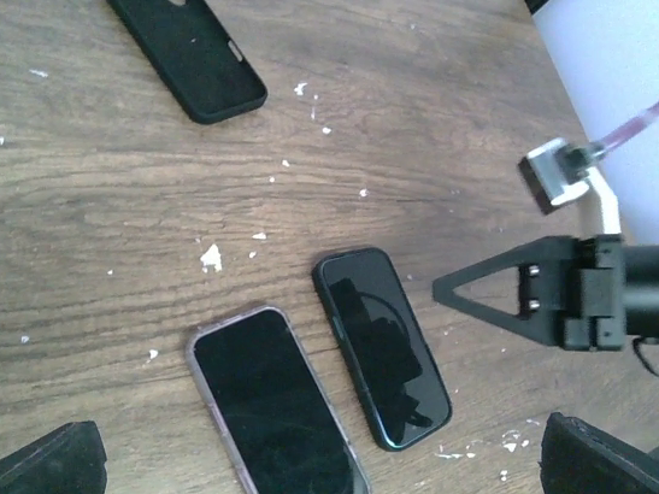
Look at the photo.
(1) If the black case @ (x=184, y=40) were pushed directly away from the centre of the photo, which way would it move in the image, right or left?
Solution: left
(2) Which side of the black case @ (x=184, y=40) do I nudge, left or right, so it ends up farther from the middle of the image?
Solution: right
